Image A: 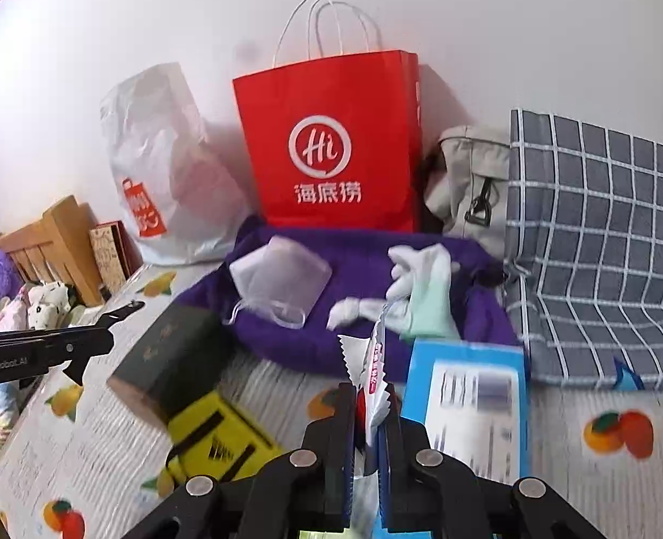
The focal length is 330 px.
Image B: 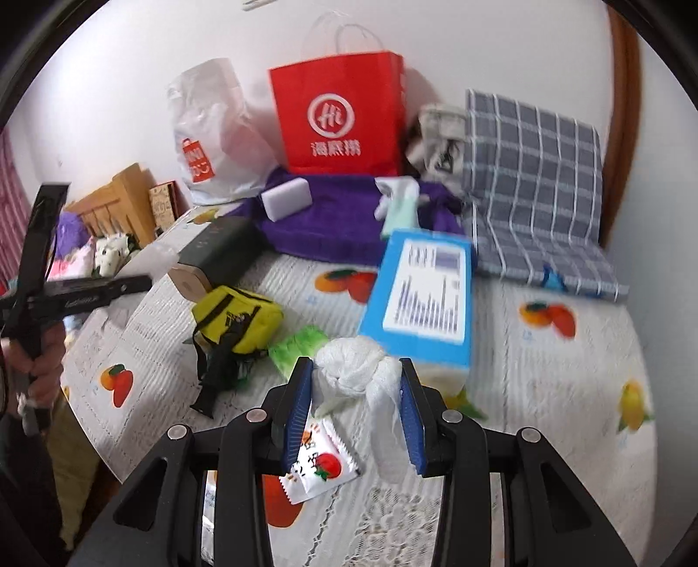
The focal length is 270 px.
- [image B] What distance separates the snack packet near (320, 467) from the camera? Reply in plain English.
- 18.1 centimeters or so.
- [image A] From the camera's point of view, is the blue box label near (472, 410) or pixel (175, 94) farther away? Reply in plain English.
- Pixel (175, 94) is more distant.
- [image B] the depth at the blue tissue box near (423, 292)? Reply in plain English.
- 22.4 centimeters.
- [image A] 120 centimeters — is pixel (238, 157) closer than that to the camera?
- Yes.
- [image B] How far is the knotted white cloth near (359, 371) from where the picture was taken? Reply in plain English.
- It's roughly 11.2 centimeters from the lens.
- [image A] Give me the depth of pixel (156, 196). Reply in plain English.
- About 42.8 centimeters.
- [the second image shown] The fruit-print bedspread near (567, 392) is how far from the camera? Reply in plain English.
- About 19.3 centimeters from the camera.
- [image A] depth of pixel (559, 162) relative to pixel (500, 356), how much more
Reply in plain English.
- That's about 6.2 centimeters.
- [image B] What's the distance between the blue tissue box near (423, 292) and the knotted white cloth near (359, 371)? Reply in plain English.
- 12.9 centimeters
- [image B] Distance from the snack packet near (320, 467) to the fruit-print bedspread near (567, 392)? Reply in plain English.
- Around 24.1 centimeters.
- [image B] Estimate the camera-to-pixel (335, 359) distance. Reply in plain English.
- Close to 11.7 centimeters.
